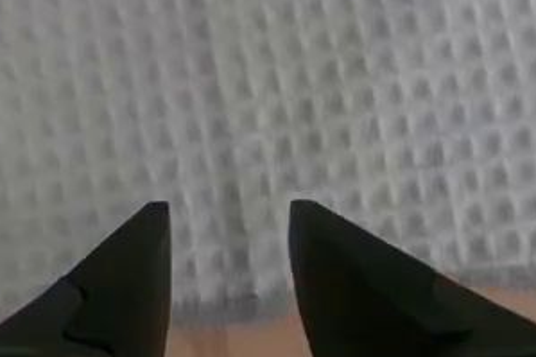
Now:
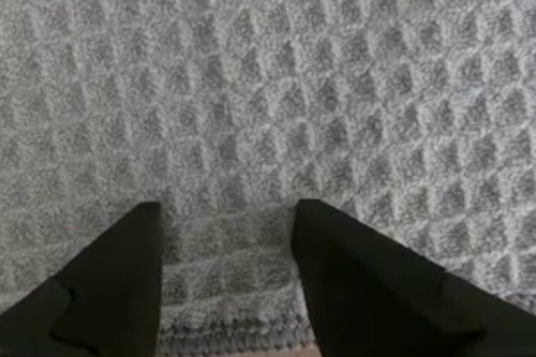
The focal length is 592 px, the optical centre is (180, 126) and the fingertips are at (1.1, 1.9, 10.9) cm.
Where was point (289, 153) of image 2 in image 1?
[276, 158]
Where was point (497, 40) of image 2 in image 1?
[440, 64]
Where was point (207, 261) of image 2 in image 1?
[212, 245]
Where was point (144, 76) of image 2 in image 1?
[158, 97]
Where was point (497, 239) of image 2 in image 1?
[447, 225]
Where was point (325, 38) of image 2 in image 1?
[303, 65]
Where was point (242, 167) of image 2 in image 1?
[238, 170]
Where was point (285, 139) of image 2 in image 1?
[273, 146]
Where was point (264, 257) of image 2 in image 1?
[259, 242]
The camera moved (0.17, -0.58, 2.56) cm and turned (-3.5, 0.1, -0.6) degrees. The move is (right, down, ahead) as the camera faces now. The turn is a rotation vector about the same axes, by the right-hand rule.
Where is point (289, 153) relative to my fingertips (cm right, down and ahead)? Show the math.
In image 1: (276, 158)
Lens distortion: small
With the camera's turn undone = (276, 158) rotated by (3.5, -0.1, 0.6) degrees = (275, 123)
Parallax in y = 123 - 153 = -30 px
Pixels from centre = 123 - 126 = -3 px
Depth = (focal length × move down - pixels from centre × move ahead) / parallax = (592 × (-0.58) - (-3) × 2.56) / (-30) = (-343.36 - (-7.68)) / (-30) = -335.68 / (-30) = 11.2 cm
Right of the camera = (x - centre x) × depth / focal length = (289 - 180) × 11.2 / 592 = 2.1 cm
Down from the camera = (y - centre y) × depth / focal length = (153 - 126) × 11.2 / 592 = 0.5 cm
Offset = (right, down, depth) - fingertips = (2.1, 0.5, 11.2) - (1.1, 1.9, 10.9) = (1.0, -1.4, 0.3) cm
Between the fingers? maybe
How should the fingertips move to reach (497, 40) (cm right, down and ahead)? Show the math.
In image 1: (440, 64)
Lens distortion: small
With the camera's turn undone = (440, 64) rotated by (3.5, -0.1, 0.6) degrees = (442, 30)
Parallax in x = 442 - 497 = -55 px
Pixels from centre = 442 - 180 = 262 px
Depth = (focal length × move right - pixels from centre × move ahead) / parallax = (592 × 0.17 - 262 × 2.56) / (-55) = (100.64 - 670.72) / (-55) = -570.08 / (-55) = 10.4 cm
Right of the camera = (x - centre x) × depth / focal length = (497 - 180) × 10.4 / 592 = 5.6 cm
Down from the camera = (y - centre y) × depth / focal length = (40 - 126) × 10.4 / 592 = -1.5 cm
Offset = (right, down, depth) - fingertips = (5.6, -1.5, 10.4) - (1.1, 1.9, 10.9) = (4.5, -3.4, -0.5) cm
Between the fingers? no
